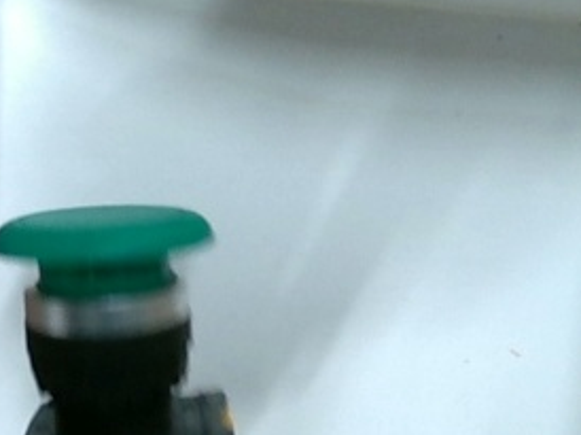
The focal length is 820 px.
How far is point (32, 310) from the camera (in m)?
0.137
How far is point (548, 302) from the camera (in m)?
0.209
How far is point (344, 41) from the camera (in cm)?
18.6
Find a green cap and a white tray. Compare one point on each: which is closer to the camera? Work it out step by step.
Green cap: at (111, 249), depth ≈ 13.2 cm
White tray: at (516, 177), depth ≈ 20.0 cm
Compare the depths: 13.2 < 20.0
Closer: green cap
